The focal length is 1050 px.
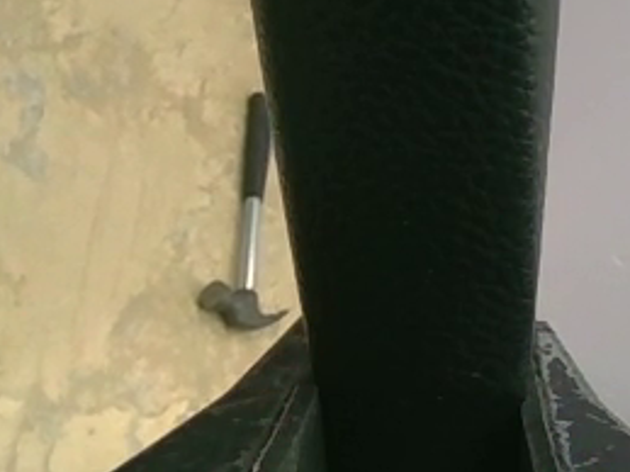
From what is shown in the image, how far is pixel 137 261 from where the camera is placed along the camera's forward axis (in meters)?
0.594

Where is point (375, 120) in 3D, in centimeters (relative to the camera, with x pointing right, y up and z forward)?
(0.5, 1.0, 8.8)

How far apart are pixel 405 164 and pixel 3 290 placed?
1.487ft

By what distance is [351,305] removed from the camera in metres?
0.101

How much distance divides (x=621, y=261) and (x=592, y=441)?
0.692 meters

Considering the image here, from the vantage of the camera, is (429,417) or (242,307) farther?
(242,307)

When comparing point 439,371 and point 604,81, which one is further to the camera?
point 604,81

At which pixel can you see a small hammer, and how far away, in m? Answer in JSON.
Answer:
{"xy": [254, 200], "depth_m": 0.680}

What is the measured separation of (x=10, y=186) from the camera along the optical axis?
53.3 centimetres

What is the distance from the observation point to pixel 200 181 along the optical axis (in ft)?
2.146

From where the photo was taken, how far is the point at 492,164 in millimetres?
89

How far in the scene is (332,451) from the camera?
4.40 inches

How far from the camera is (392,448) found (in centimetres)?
11.2

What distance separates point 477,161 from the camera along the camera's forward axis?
89 millimetres

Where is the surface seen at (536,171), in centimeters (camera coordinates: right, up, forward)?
(2.0, 0.6, 9.2)

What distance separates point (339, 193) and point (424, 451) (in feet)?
0.109
